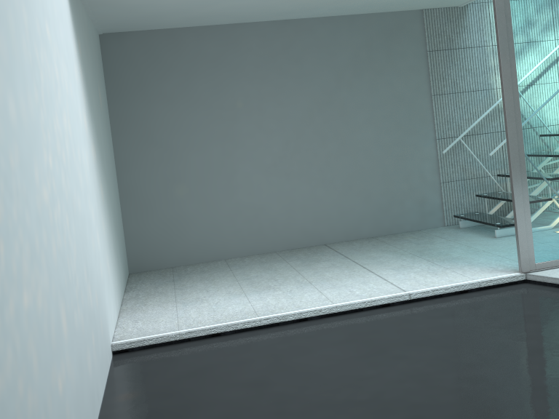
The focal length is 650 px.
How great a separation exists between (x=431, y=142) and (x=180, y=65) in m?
2.36

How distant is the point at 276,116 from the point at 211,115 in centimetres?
57

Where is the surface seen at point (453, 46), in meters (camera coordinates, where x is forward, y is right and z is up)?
(5.80, 1.60, 1.50)

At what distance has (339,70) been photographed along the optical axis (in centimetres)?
564

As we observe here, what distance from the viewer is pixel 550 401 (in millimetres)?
2357

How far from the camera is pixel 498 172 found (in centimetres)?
600

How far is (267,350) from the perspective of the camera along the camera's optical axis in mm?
3298

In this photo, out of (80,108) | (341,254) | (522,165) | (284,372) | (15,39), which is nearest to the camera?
(15,39)

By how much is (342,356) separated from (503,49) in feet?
6.80

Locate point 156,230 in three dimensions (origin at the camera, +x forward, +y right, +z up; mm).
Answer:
(5484, -1030, -171)

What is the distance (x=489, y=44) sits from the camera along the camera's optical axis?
5.87m

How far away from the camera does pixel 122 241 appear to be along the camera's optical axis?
17.1 feet

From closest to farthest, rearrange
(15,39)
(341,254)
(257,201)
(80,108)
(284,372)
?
1. (15,39)
2. (284,372)
3. (80,108)
4. (341,254)
5. (257,201)

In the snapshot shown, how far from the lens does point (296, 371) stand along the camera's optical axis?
2964 millimetres

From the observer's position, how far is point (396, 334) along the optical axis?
330 centimetres

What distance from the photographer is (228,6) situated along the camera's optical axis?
4.71m

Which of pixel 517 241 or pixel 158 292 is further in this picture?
pixel 158 292

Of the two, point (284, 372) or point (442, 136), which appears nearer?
point (284, 372)

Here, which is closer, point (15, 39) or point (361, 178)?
point (15, 39)

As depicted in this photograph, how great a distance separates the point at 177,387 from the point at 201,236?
2.67 meters

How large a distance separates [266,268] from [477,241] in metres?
1.67

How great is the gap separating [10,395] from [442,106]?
16.5 feet

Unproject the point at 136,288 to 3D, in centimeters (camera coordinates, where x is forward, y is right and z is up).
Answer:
(486, -106, -58)
